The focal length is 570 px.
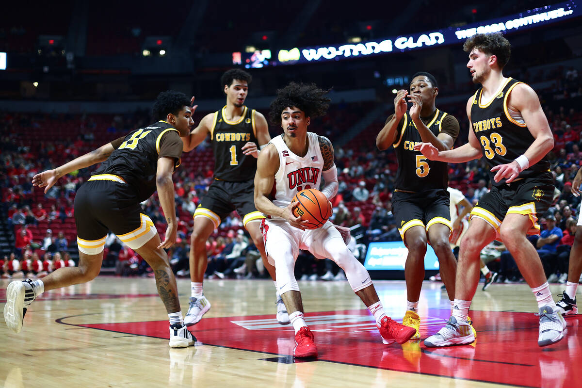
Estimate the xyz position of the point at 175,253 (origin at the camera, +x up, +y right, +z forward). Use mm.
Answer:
(-1833, -3554, 17688)

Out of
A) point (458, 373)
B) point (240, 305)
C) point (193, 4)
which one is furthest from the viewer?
point (193, 4)

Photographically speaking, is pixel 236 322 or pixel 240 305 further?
pixel 240 305

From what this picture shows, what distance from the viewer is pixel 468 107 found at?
181 inches

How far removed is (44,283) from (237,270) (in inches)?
456

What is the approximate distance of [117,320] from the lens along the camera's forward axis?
6.16 metres

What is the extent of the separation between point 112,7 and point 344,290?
94.0 ft

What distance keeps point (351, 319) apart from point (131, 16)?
1253 inches

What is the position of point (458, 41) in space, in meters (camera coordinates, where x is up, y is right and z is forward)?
(6.00, 6.58, 22.56)

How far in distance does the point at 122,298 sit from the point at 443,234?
6.43m

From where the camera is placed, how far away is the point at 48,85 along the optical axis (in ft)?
103

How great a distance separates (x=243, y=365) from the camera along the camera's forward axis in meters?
3.55

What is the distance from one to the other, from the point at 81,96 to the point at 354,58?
612 inches

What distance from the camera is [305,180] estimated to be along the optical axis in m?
4.67

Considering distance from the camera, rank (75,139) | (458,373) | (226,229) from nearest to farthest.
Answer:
(458,373) < (226,229) < (75,139)

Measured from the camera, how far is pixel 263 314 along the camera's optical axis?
266 inches

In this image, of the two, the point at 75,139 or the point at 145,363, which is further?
the point at 75,139

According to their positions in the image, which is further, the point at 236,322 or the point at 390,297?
the point at 390,297

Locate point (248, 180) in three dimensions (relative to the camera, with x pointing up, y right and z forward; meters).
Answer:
(0.15, -0.46, 6.19)

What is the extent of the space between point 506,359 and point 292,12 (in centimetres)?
3190

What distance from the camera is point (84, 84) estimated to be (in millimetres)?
31562

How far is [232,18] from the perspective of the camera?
111 feet

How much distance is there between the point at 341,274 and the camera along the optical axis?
1495 centimetres
